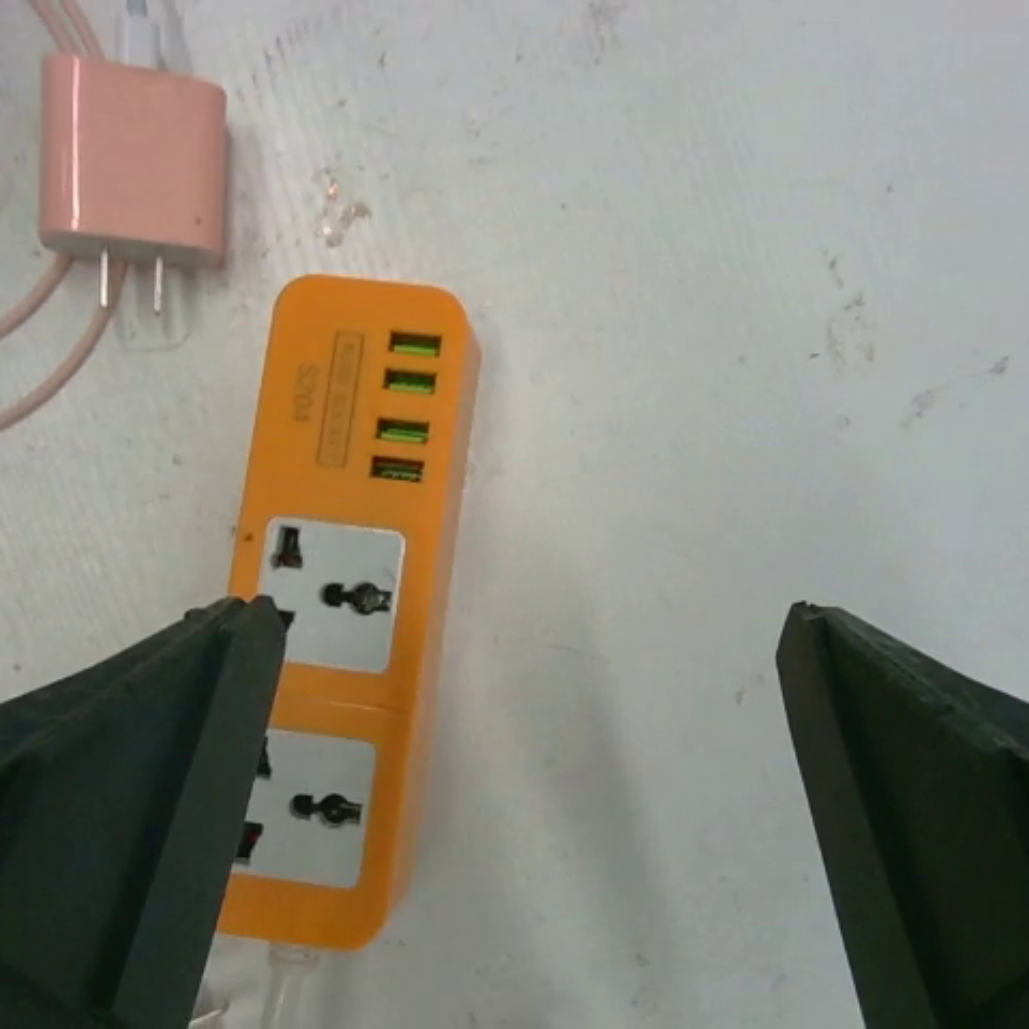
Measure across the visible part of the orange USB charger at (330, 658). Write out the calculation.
Actual span ≈ 15.4 cm
Edges: (295, 945), (378, 283)
Span in the image = √((378 - 295)² + (945 - 283)²) = 667 px
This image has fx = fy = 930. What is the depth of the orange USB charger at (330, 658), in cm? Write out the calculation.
Depth = focal length · actual span / span in the image = 930 · 15.4 / 667 = 21.5 cm
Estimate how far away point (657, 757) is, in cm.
28.4
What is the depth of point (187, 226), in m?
0.23
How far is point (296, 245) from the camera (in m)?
0.26
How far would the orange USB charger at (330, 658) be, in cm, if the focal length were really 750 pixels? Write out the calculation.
Depth = focal length · actual span / span in the image = 750 · 15.4 / 667 = 17.3 cm
